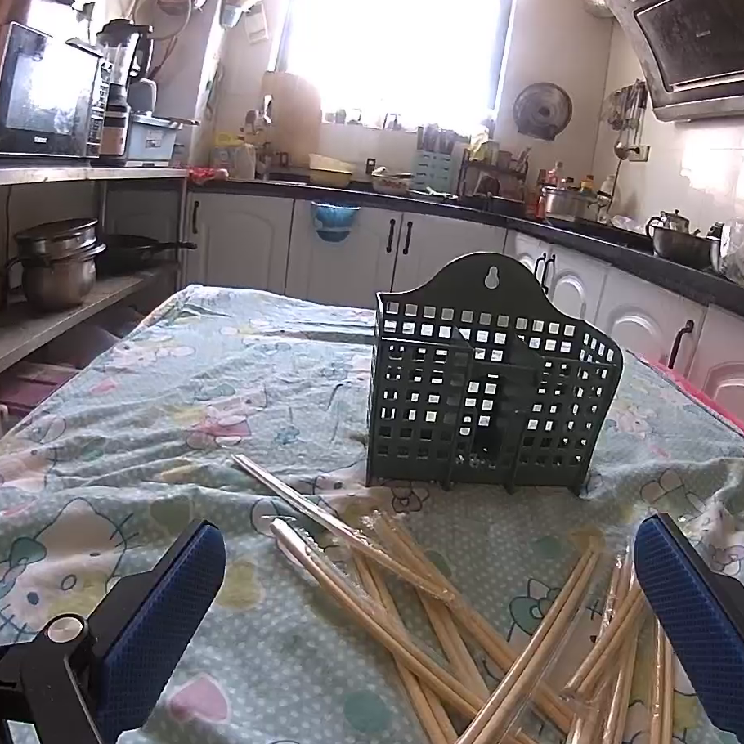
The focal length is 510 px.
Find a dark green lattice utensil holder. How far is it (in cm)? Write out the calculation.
Location: (487, 392)
Edge pixels: (490, 484), (502, 254)
Span in the image = √((502 - 490)² + (484 - 254)²) = 230 px
Actual span ≈ 17.8 cm
Depth = focal length · actual span / span in the image = 510 · 17.8 / 230 = 39.5 cm
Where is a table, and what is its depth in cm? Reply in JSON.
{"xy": [110, 443], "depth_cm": 32.9}
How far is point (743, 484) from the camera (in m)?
0.402
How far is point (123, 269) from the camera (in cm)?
142.2
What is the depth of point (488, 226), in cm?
188.6
